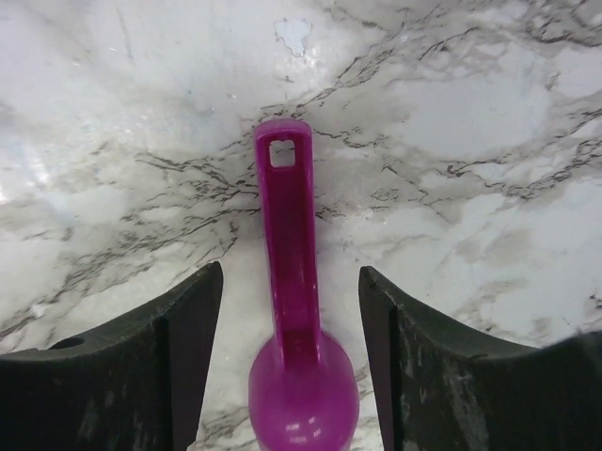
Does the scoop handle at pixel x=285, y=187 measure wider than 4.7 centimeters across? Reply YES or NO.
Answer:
NO
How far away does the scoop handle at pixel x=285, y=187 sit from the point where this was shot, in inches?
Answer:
about 6 inches
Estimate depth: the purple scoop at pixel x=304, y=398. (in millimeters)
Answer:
about 175 millimeters
